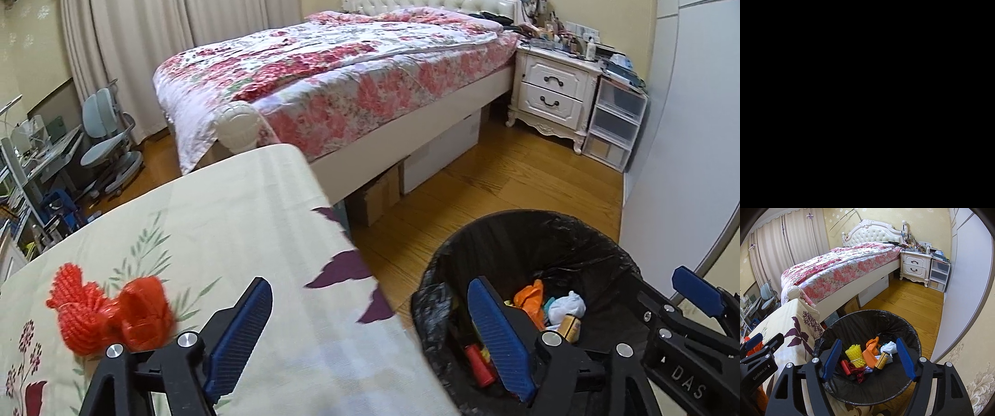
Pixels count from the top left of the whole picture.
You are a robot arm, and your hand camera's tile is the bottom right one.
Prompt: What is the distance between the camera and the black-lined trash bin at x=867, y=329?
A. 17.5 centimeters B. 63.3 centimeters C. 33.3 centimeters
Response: C

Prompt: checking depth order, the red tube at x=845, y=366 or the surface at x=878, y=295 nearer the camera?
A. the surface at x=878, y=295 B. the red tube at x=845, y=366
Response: B

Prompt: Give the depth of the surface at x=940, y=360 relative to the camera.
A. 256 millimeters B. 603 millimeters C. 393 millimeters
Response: C

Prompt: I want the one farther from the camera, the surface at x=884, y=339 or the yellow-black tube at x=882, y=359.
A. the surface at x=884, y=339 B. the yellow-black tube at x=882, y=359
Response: A

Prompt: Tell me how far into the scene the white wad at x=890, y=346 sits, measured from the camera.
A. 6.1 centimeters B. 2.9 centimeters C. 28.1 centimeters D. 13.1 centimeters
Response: C

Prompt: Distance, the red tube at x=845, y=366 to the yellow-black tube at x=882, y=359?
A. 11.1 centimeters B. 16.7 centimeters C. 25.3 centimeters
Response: A

